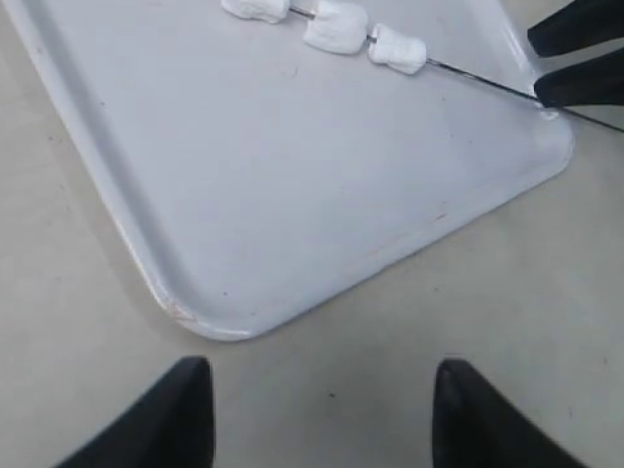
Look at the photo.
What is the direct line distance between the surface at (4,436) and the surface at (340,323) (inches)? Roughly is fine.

~5 in.

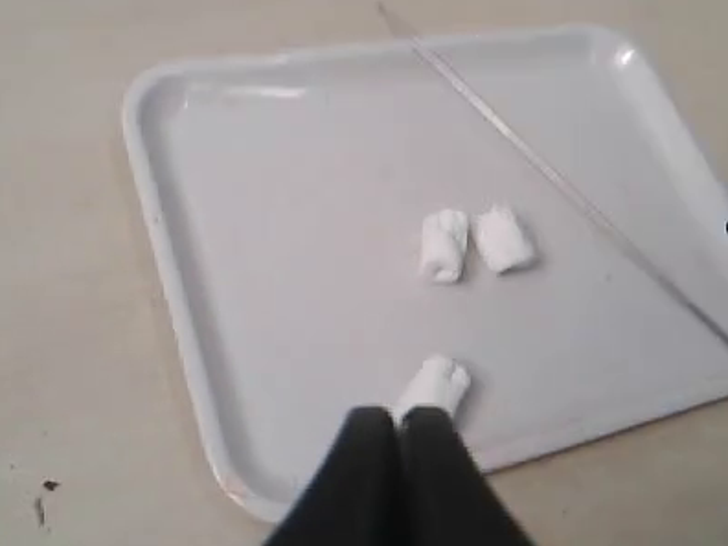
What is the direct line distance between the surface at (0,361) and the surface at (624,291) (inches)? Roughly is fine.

~10 in.

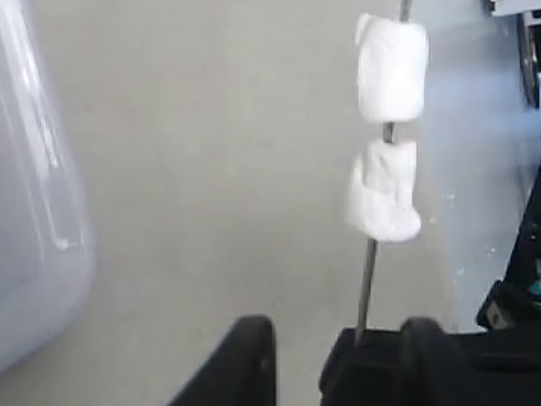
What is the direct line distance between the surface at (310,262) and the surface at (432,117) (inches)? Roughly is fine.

~16 in.

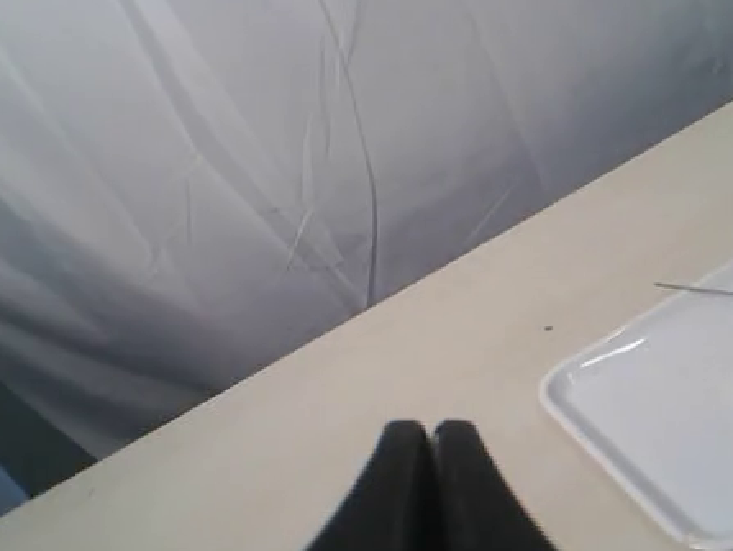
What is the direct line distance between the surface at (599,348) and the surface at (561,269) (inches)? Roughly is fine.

~5 in.

